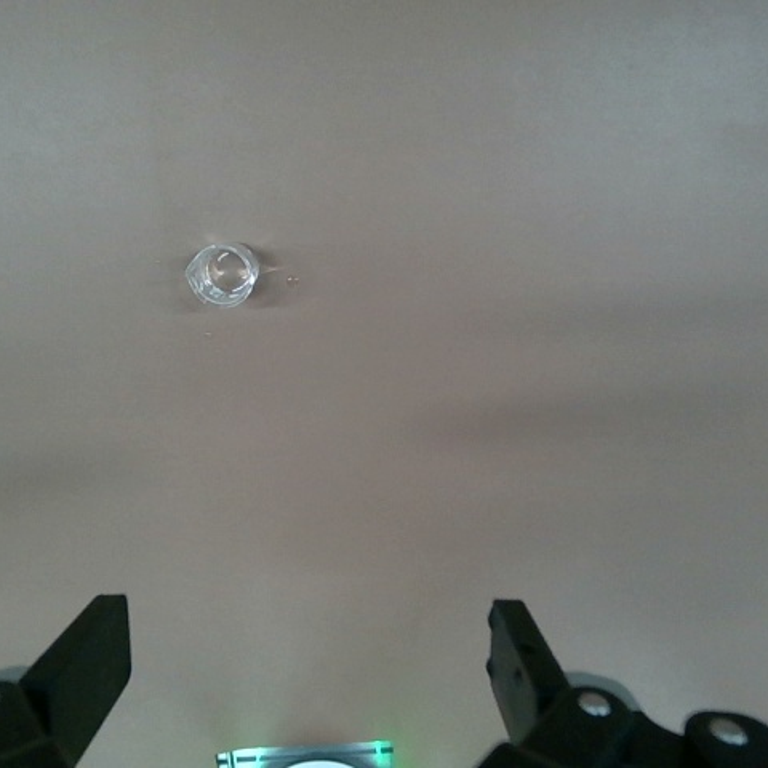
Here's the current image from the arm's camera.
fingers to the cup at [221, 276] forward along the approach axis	0.381 metres
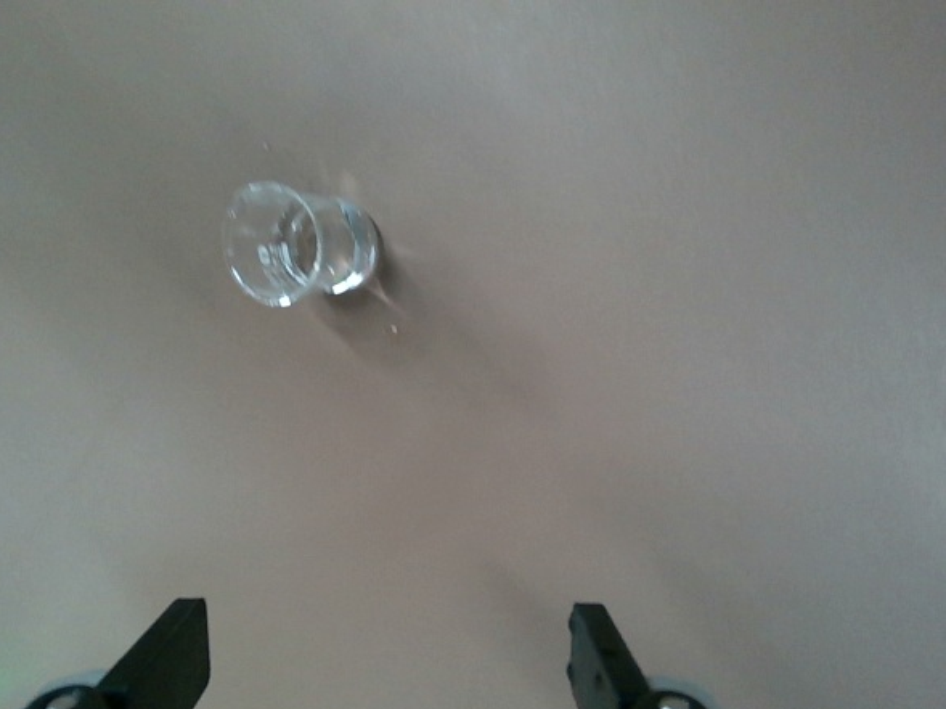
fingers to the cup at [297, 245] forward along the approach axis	0.158 metres
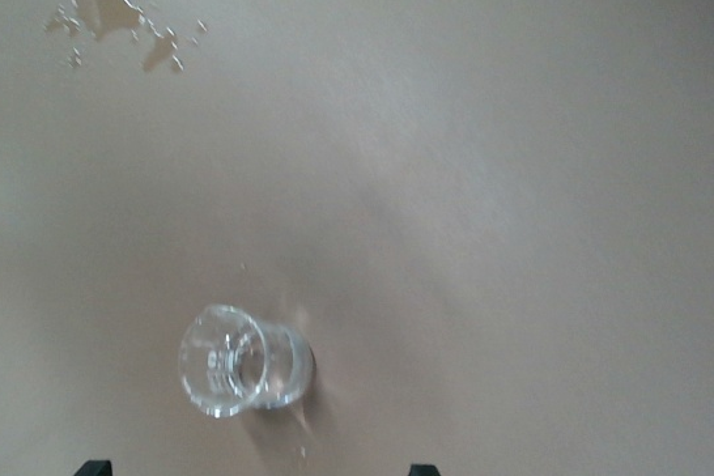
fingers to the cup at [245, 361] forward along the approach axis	0.125 metres
